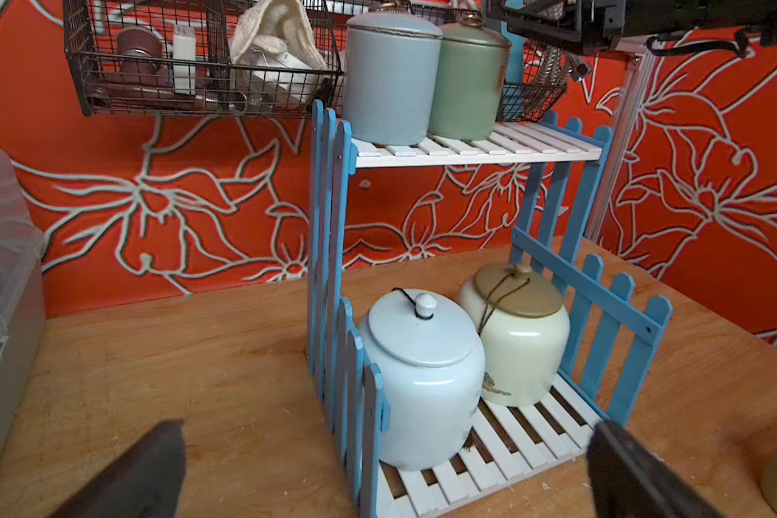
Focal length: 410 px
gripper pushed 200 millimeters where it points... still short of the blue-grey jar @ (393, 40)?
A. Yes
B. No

A

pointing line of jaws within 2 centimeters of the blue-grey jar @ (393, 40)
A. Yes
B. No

B

